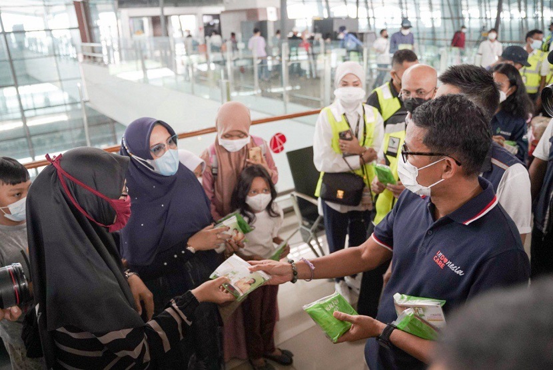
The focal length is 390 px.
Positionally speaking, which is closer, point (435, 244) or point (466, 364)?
point (466, 364)

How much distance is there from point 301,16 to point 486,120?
2107 centimetres

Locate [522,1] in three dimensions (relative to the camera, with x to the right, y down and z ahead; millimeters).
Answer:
(12122, -9038, 19188)

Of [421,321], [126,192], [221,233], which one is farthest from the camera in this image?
[221,233]

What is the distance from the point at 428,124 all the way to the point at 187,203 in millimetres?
1323

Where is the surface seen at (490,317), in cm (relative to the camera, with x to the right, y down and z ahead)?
(25, 16, 46)

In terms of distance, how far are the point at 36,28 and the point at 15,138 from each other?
320 cm

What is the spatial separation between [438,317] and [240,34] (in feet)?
61.0

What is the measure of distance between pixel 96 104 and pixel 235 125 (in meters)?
7.85

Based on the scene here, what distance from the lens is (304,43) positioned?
8.48 m

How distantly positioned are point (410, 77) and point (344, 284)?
5.59ft

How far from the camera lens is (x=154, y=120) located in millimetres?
2094

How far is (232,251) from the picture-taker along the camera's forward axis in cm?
223

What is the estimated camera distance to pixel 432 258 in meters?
1.28

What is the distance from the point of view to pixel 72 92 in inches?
485

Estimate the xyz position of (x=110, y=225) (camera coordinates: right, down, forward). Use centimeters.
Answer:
(-62, 15, 146)

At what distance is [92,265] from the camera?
130cm

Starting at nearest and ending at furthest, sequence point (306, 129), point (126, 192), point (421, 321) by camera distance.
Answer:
point (421, 321) → point (126, 192) → point (306, 129)

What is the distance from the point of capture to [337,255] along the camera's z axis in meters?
1.75

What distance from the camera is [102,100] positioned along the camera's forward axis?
31.0ft

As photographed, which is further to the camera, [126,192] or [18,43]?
[18,43]

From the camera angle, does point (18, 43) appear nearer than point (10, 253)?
No

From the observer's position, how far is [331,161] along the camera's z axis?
2.89 meters
